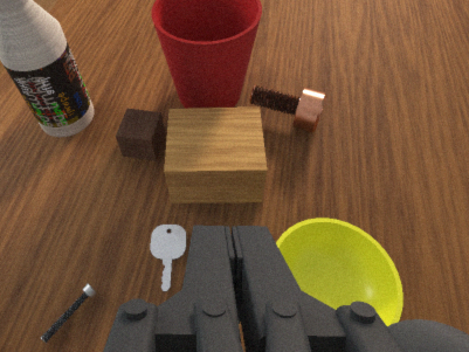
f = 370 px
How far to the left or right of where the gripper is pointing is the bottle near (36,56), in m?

Left by 0.134 m.

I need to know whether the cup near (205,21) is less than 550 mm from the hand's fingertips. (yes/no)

Yes.

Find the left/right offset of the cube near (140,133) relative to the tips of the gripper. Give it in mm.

Left by 59 mm.

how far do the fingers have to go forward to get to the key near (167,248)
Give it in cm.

15.5 cm.

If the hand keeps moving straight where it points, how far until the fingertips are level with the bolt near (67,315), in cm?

12.0 cm.

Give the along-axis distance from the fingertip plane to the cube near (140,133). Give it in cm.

20.4 cm.

